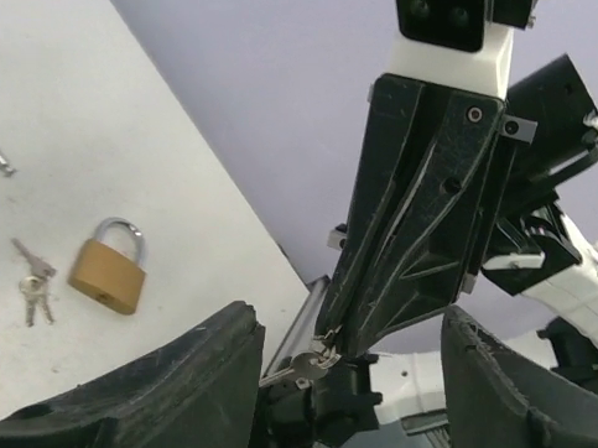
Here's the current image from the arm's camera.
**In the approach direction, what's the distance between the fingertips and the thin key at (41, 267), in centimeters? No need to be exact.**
20 centimeters

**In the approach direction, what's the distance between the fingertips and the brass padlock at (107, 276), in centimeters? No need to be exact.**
22 centimeters

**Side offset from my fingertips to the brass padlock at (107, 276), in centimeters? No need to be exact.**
left by 24 centimeters

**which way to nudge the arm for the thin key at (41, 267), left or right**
left

